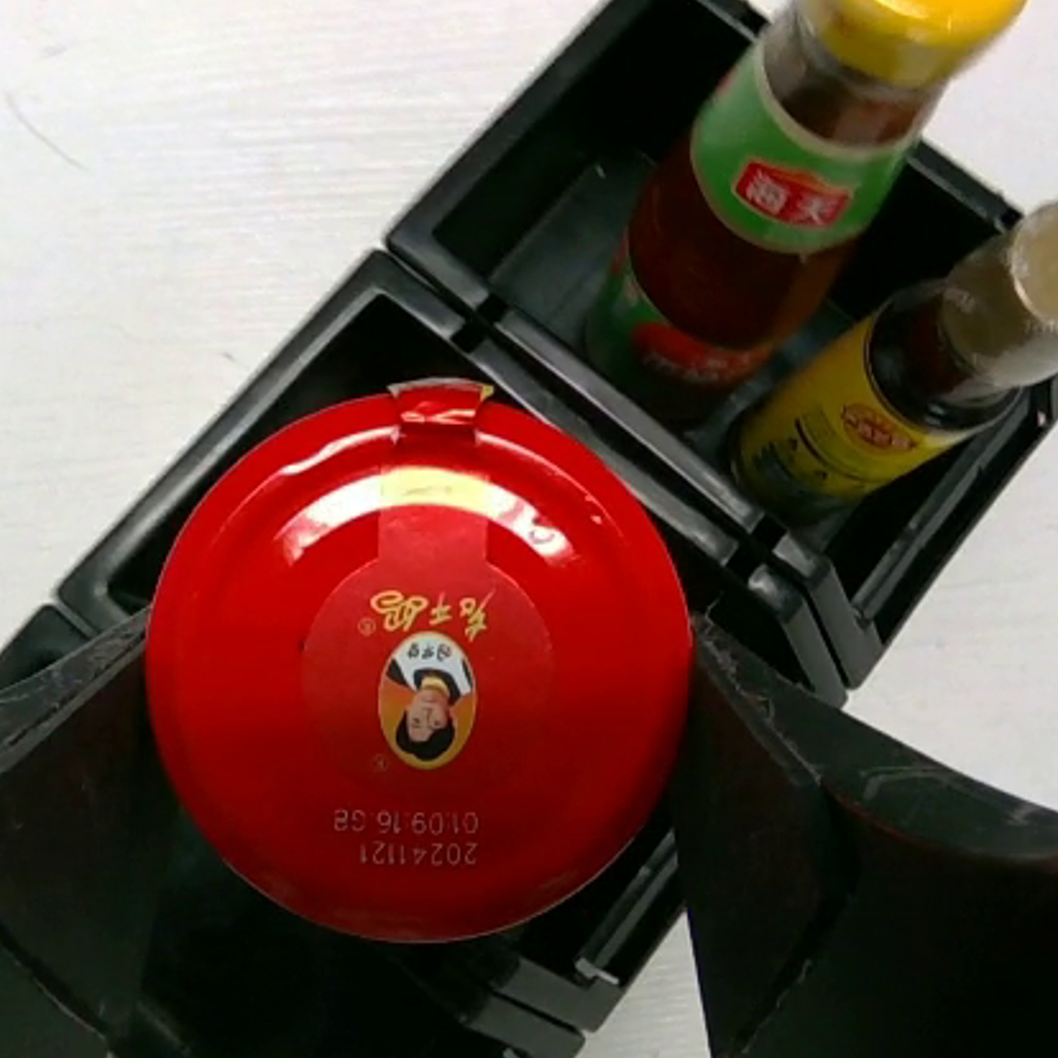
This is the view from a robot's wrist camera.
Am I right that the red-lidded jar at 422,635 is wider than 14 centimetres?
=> no
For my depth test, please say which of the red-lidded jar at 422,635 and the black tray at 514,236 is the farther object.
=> the black tray
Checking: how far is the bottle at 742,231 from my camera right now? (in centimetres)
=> 20.6 centimetres
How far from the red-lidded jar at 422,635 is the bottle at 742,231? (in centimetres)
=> 13.2 centimetres
